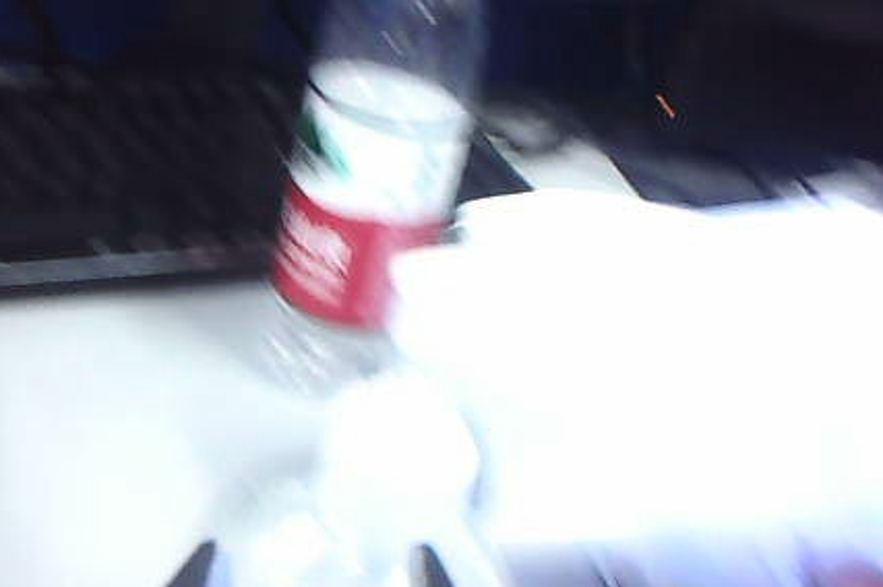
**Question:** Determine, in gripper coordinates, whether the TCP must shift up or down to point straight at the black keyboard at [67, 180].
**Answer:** down

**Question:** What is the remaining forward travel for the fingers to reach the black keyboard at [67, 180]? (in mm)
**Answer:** 303

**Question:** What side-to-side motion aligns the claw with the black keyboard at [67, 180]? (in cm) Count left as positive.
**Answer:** +15

